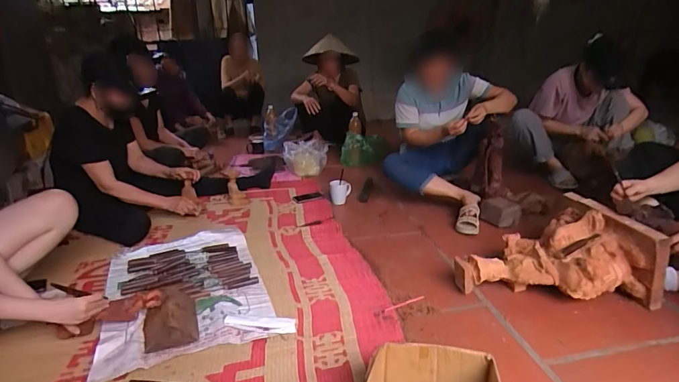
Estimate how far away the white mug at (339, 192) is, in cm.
193.7
